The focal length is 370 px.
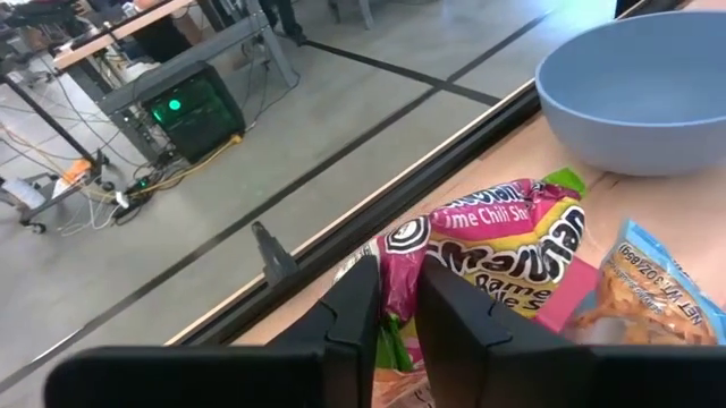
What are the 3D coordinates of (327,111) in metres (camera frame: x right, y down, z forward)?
(-0.254, -0.640, 2.452)

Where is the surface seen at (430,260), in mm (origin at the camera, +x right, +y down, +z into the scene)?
(18, 14, 101)

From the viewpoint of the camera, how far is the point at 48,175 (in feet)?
8.659

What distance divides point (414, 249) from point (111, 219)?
2816 millimetres

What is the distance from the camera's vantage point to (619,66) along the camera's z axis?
0.305 metres

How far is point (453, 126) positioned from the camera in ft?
6.181

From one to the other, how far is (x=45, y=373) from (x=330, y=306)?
2.165 m

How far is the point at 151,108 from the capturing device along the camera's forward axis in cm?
231.3

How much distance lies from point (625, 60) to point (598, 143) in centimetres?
12.0

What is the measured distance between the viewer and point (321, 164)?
2.038 meters

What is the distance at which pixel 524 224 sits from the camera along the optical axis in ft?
0.354

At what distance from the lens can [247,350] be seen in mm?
35

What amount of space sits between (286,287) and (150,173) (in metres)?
2.755

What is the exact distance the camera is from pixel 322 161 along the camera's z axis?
205.4 cm

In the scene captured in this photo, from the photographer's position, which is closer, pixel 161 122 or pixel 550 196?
pixel 550 196

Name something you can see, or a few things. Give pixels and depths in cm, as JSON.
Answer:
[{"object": "pink Maruchan ramen packet", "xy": [498, 255], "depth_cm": 10.2}]

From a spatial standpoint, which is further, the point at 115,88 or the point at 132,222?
the point at 115,88

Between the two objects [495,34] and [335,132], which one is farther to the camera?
[495,34]
